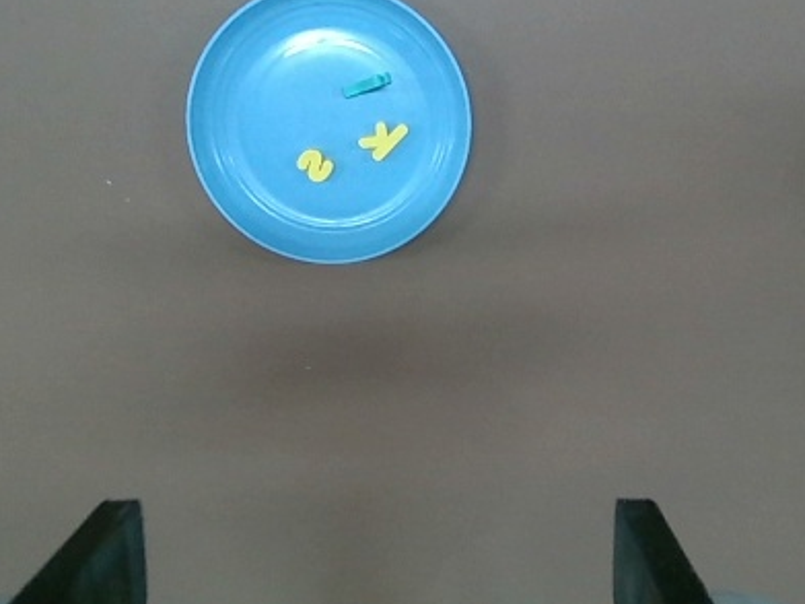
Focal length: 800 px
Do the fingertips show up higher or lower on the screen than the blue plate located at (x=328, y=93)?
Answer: Lower.
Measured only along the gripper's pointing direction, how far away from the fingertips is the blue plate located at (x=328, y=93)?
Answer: 41.4cm.
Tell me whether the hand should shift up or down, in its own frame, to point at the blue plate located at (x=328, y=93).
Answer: Up.
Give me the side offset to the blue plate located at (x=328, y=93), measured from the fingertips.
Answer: Left by 6.4cm.
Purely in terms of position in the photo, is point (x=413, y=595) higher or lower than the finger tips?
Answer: Lower.
